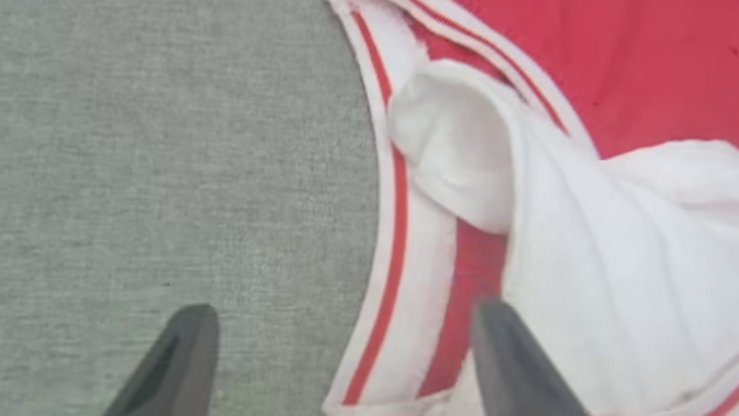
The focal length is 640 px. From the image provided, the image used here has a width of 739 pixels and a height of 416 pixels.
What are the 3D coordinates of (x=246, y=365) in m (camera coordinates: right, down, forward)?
(-0.030, 0.039, 0.155)

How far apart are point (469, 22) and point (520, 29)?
19mm

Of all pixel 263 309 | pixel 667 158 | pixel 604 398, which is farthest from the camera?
pixel 667 158

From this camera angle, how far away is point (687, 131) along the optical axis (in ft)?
0.698

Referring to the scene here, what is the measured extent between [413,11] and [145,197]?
4.18 inches

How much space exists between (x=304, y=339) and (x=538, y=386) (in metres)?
0.089

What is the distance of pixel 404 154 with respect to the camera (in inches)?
7.50

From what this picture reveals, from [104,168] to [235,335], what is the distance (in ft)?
0.203

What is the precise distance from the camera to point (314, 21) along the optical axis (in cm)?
22.1

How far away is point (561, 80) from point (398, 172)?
6.8 cm

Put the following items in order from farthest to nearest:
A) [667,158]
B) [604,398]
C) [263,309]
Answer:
1. [667,158]
2. [263,309]
3. [604,398]

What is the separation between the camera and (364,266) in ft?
0.572

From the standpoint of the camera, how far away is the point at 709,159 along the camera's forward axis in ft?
0.625

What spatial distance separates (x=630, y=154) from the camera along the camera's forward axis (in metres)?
0.197

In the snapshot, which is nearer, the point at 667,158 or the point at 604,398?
the point at 604,398

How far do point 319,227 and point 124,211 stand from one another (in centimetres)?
5.3

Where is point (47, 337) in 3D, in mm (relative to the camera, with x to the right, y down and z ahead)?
(-78, 31, 152)

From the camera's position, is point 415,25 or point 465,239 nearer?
point 465,239

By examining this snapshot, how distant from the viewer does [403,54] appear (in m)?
0.215

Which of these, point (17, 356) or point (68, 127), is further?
point (68, 127)

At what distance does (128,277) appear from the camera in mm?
163

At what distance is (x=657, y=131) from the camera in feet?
0.691

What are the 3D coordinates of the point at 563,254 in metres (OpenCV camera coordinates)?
(0.046, 0.011, 0.149)
